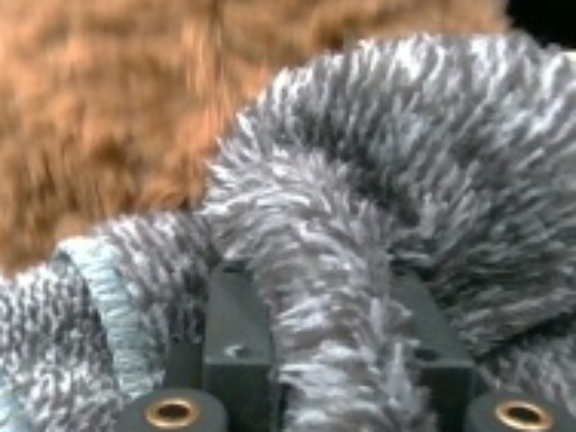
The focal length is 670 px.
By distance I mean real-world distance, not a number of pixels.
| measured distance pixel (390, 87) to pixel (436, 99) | 0.007 m |
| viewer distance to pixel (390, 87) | 0.103 m |
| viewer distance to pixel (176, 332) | 0.109 m |
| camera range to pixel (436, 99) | 0.102 m |
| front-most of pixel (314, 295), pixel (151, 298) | pixel (314, 295) |
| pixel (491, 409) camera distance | 0.075 m |
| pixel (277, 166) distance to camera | 0.107 m |
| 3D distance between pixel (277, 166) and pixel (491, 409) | 0.050 m |
